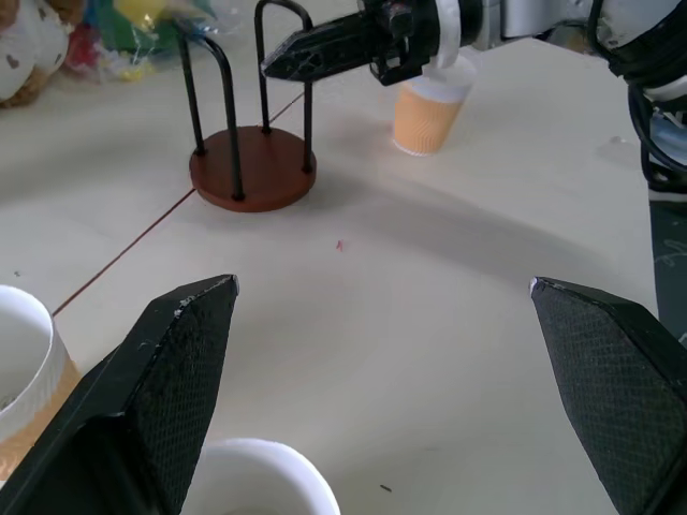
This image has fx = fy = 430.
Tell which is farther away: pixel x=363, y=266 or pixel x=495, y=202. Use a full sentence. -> Of pixel x=363, y=266 and pixel x=495, y=202, the one farther from the camera is pixel x=495, y=202.
